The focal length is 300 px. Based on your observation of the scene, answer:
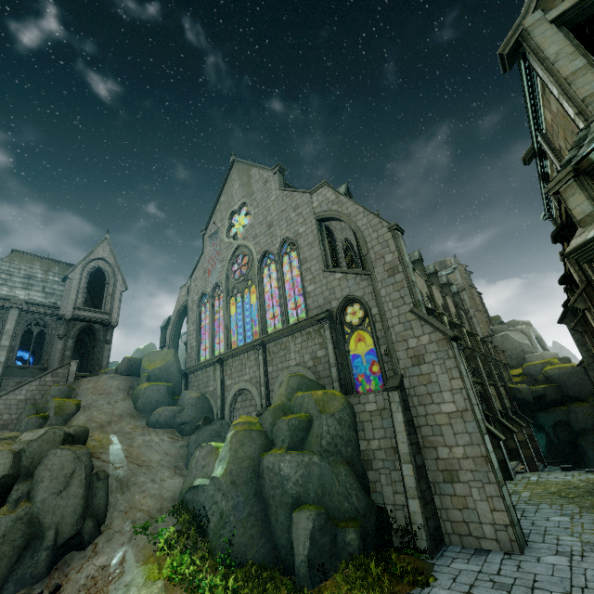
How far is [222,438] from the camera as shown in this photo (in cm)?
1781

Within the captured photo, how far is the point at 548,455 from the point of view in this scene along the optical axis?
119ft

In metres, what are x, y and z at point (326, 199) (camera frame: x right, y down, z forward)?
(1.99, -6.66, 20.19)

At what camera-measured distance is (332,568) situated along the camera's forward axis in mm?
9922

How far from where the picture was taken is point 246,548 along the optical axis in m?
11.3

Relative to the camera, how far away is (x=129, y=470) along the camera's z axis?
14.9m

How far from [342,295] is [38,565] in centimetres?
1676

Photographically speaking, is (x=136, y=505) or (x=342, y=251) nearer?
(x=136, y=505)

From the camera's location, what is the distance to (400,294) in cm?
1498

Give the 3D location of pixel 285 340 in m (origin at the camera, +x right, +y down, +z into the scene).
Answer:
(-0.76, 2.82, 19.44)

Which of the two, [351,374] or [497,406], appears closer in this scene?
[351,374]

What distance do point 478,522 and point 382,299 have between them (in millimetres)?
9634

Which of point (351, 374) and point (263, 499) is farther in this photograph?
point (351, 374)

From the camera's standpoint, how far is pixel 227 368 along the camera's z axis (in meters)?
22.8

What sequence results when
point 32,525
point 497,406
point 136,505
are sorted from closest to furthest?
point 32,525 < point 136,505 < point 497,406

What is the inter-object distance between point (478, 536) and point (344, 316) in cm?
1070

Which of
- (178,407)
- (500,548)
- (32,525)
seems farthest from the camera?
(178,407)

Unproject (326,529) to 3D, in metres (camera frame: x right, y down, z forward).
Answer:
(1.01, 8.05, 10.28)

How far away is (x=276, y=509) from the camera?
1161 centimetres

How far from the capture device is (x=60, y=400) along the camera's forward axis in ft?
67.5

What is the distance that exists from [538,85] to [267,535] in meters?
19.1

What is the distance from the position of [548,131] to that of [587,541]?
14.9 metres

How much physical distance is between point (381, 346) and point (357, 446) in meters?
4.84
